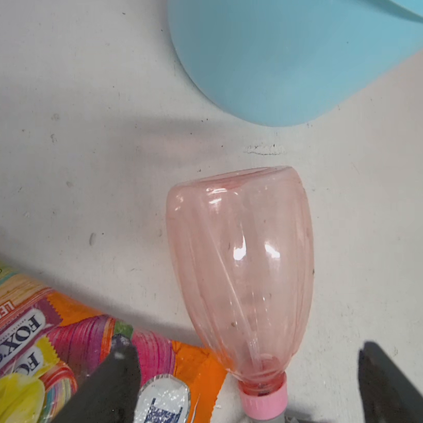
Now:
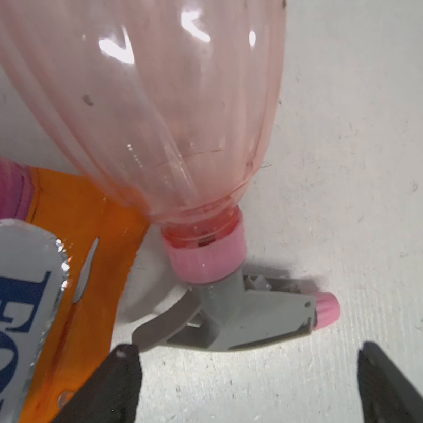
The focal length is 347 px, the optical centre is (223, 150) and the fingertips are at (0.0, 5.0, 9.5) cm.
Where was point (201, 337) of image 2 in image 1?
out of view
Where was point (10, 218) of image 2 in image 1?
[167, 373]
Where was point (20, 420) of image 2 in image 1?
out of view
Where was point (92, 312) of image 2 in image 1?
out of view
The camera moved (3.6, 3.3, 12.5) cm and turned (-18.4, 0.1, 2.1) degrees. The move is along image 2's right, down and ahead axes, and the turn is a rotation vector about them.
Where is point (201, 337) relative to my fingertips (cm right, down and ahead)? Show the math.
Match in image 1: out of view, so can't triangulate
Depth by eye ≈ 14.4 cm
Right of the camera ≈ -1.0 cm
Down from the camera ≈ 7.2 cm
Offset = (right, down, depth) − fingertips = (-1.0, 7.2, 14.4) − (0.0, 5.0, 9.5) = (-1.0, 2.2, 4.9) cm
Between the fingers? no
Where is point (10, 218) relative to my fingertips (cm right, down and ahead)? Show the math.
Match in image 1: (167, 373)
Lens distortion: small
With the camera's turn undone = (167, 373) rotated by (18.4, -0.1, -2.1) degrees = (179, 240)
Parallax in x = 179 − 10 = 169 px
Pixels from centre = 179 − 223 = -44 px
Depth = (focal length × move right − pixels from centre × move ahead) / parallax = (347 × 3.6 − (-44) × 12.5) / 169 = (1249.2 − (-550)) / 169 = 1799.2 / 169 = 10.6 cm
Right of the camera = (x − centre x) × depth / focal length = (10 − 223) × 10.6 / 347 = -6.5 cm
Down from the camera = (y − centre y) × depth / focal length = (218 − 150) × 10.6 / 347 = 2.1 cm
Offset = (right, down, depth) − fingertips = (-6.5, 2.1, 10.6) − (0.0, 5.0, 9.5) = (-6.5, -2.9, 1.1) cm
Between the fingers? no
